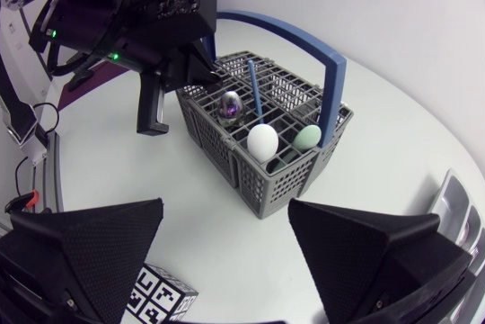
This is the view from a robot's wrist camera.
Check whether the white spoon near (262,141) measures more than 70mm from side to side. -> Nope
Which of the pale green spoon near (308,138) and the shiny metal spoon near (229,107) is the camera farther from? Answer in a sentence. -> Of the pale green spoon near (308,138) and the shiny metal spoon near (229,107), the one with the larger depth is the shiny metal spoon.
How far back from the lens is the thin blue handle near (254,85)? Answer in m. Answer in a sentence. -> The camera sees the thin blue handle near (254,85) at a depth of 0.185m.
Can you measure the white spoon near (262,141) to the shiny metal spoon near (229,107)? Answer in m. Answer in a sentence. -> The actual distance between the white spoon near (262,141) and the shiny metal spoon near (229,107) is close to 0.052m.
